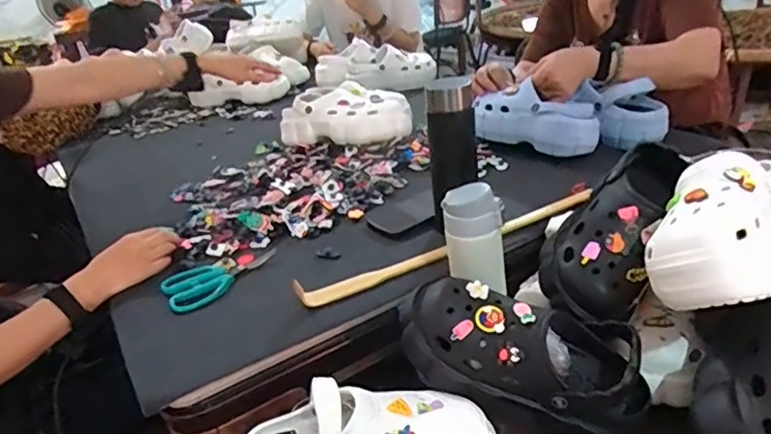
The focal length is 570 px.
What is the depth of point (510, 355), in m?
0.54
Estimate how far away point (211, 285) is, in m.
0.75
